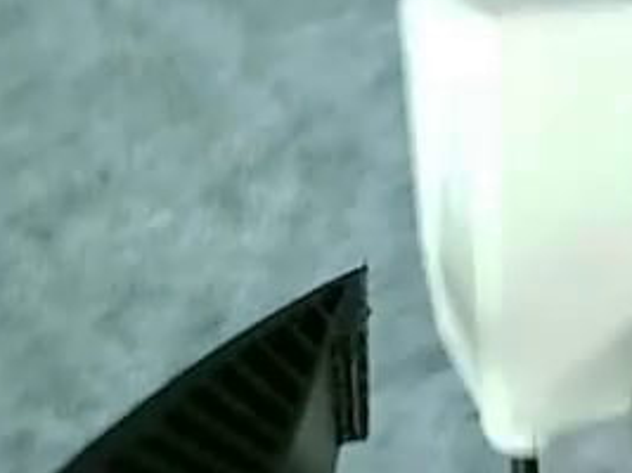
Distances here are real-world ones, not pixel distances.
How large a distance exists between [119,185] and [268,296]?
0.096ft

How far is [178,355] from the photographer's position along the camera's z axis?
180 mm

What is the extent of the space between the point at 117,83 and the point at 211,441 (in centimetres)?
7.0

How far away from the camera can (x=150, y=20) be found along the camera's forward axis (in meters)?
0.15

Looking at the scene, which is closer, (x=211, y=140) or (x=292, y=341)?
(x=292, y=341)

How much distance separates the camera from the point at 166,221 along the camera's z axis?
0.17 m

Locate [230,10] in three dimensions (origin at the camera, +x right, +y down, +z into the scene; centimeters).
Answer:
(-1.2, -3.2, 15.1)

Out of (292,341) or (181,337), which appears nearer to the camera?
(292,341)

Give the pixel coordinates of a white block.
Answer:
(531, 180)

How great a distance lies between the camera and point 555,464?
184 millimetres

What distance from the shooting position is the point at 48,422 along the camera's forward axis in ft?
0.62

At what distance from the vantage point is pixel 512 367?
12.8 centimetres

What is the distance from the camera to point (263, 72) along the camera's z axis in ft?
0.51

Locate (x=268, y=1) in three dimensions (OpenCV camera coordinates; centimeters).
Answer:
(-0.7, -3.3, 15.0)

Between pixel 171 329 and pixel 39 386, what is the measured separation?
25mm

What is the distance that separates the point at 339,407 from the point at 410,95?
5.1 centimetres

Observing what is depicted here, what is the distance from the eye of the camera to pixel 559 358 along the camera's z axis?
0.13 metres
